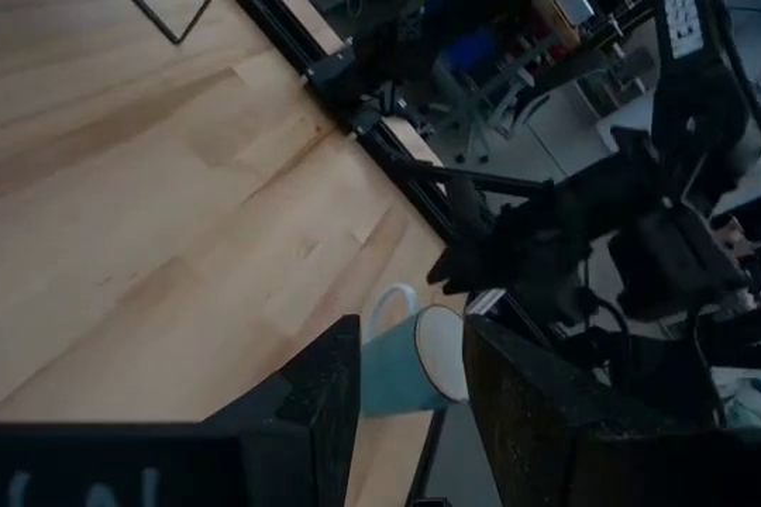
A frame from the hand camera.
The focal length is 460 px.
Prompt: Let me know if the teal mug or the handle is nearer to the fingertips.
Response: the teal mug

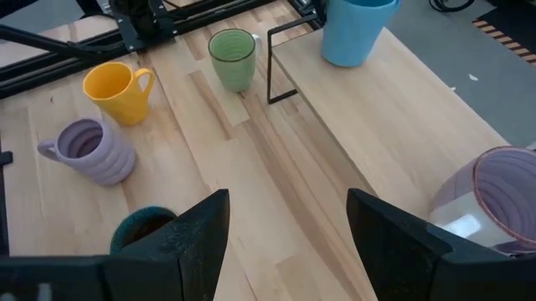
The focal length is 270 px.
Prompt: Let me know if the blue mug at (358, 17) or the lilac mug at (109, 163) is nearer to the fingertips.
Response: the blue mug

